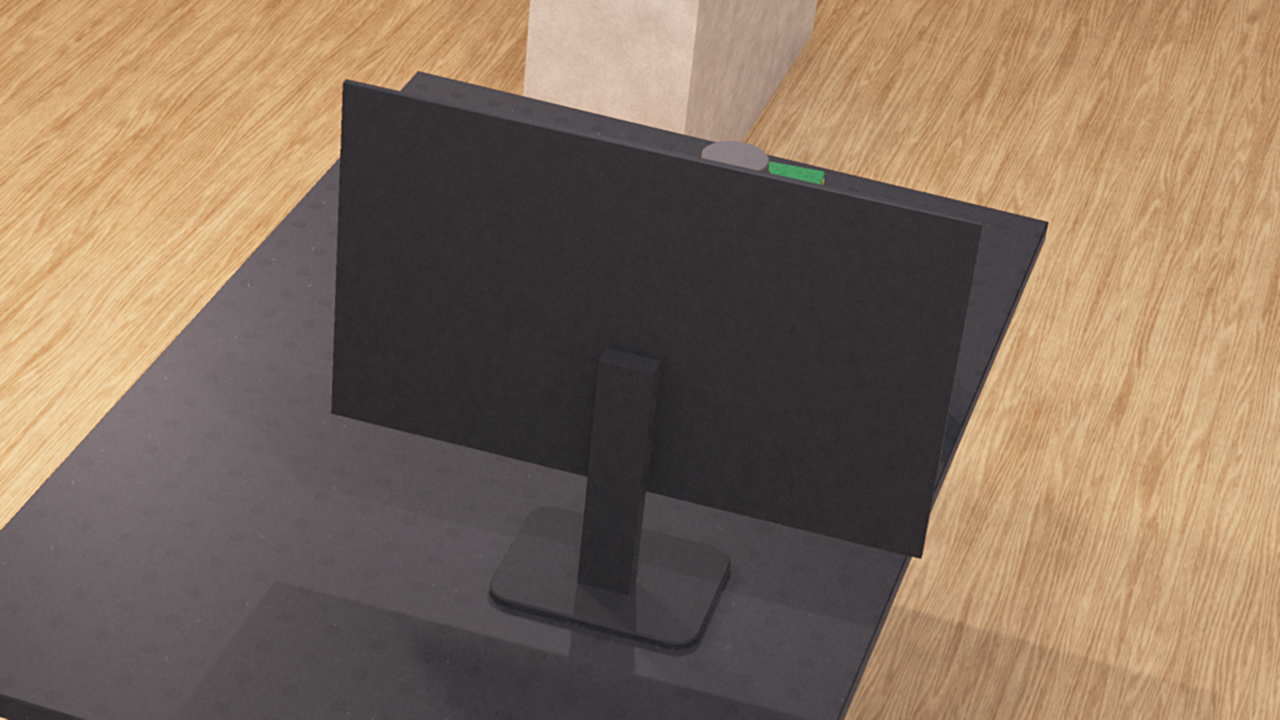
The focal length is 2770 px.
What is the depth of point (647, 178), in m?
2.56
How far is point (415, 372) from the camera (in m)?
2.76
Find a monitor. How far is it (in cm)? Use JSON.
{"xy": [643, 343], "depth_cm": 266.1}
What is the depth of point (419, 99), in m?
2.59
